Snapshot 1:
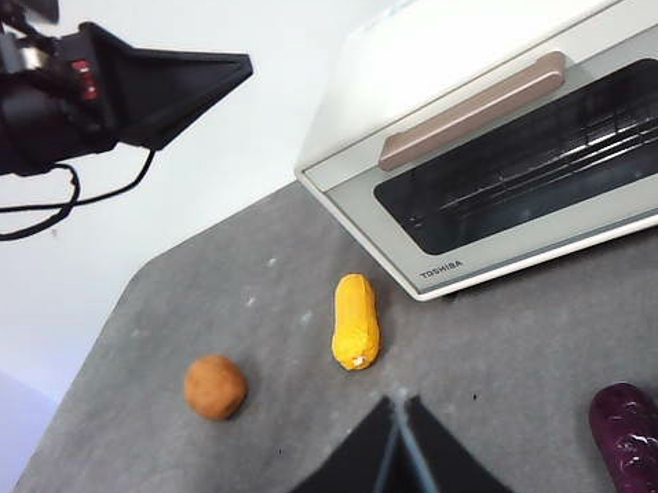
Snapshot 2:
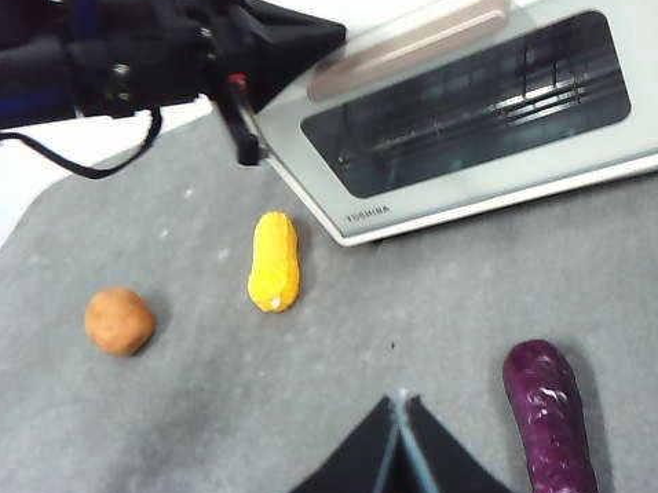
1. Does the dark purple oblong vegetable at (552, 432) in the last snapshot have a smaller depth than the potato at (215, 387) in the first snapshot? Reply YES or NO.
YES.
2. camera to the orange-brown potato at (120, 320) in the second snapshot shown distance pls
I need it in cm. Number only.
61.9
